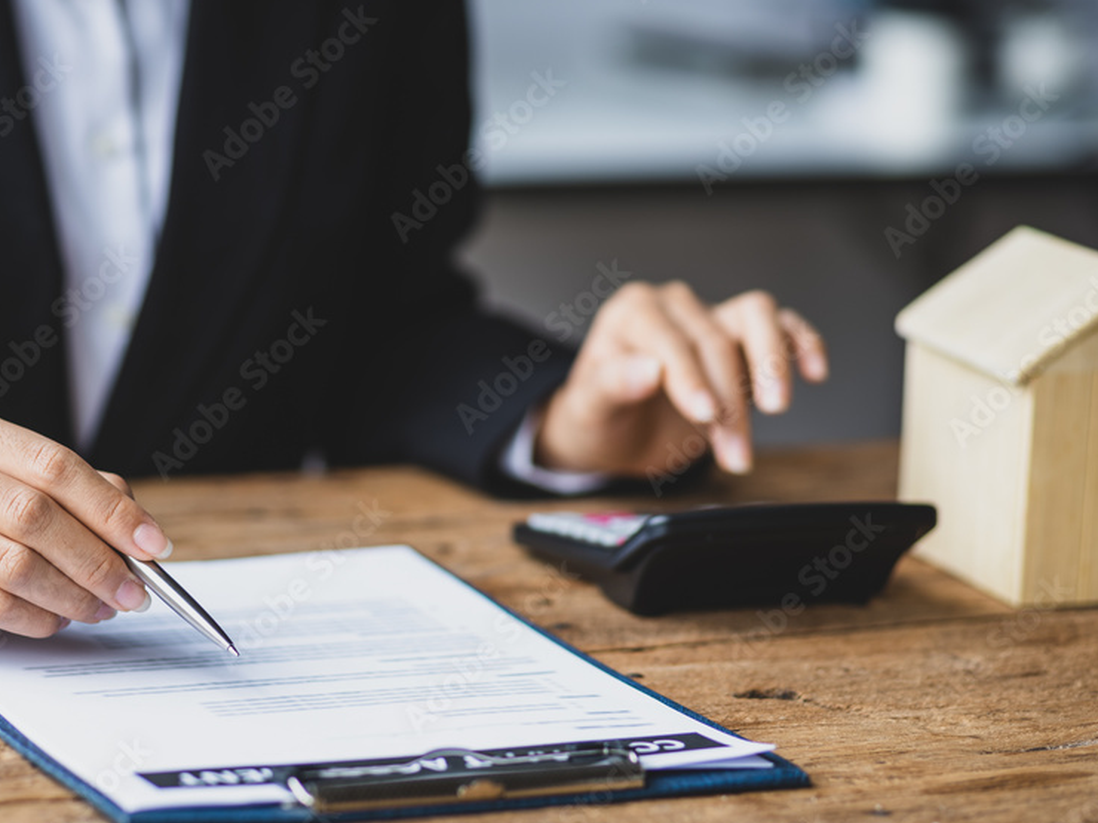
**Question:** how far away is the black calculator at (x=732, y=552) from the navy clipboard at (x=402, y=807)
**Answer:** 25.2 cm

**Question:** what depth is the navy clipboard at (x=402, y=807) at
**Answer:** 67.3 cm

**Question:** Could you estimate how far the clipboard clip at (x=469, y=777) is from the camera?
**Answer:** 67.9 cm

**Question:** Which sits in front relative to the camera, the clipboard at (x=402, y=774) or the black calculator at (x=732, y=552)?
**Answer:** the clipboard

